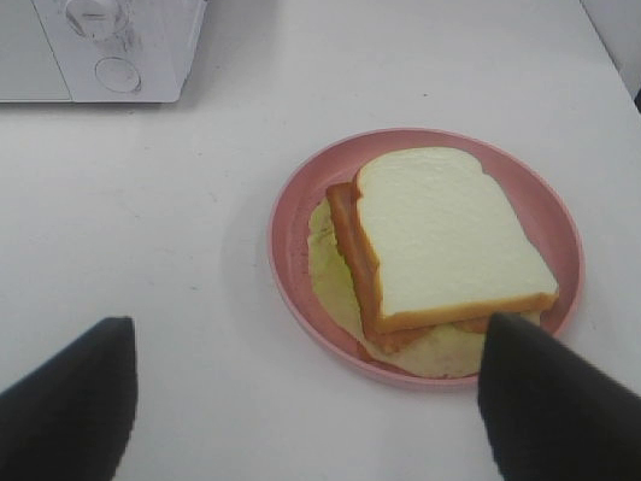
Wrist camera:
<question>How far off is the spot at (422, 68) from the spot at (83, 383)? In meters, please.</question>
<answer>Straight-line distance, the spot at (83, 383) to the spot at (422, 68): 0.531 metres.</answer>
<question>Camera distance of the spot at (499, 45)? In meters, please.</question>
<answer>Looking through the camera, the spot at (499, 45) is about 0.594 metres away.</answer>
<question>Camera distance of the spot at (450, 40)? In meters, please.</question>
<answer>The distance between the lens and the spot at (450, 40) is 0.600 metres.</answer>
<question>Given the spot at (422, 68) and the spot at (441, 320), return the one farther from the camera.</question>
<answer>Of the two, the spot at (422, 68) and the spot at (441, 320), the farther is the spot at (422, 68).</answer>
